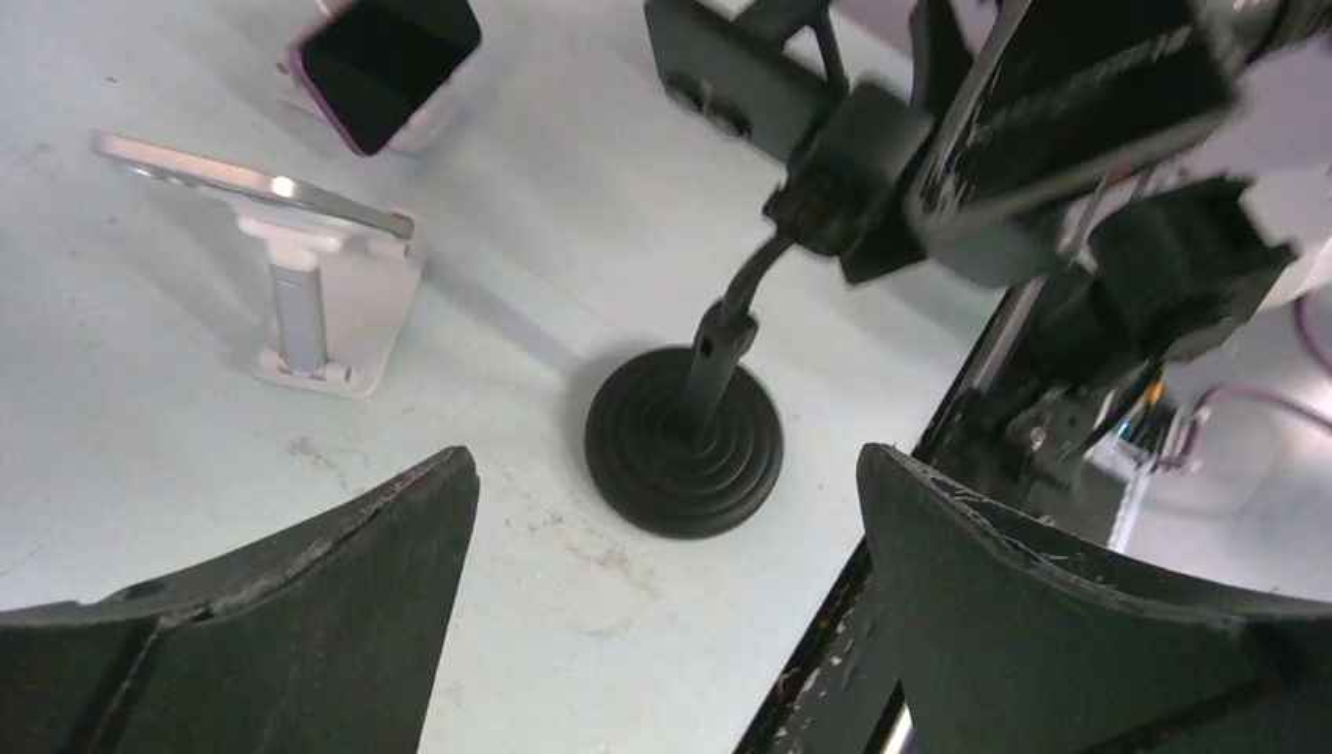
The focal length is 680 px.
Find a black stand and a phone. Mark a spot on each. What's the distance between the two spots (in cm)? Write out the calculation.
Black stand: at (682, 435), depth ≈ 36.8 cm
Phone: at (182, 168), depth ≈ 22.6 cm
Offset in the image plane ≈ 19.9 cm
Depth offset = 36.8 - 22.6 = 14.2 cm
Straight-line distance = √(offset in the image plane² + depth offset²) = √(19.9² + 14.2²) = 24.4 cm
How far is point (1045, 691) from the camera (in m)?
0.074
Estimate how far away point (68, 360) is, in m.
0.348
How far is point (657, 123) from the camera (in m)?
0.523
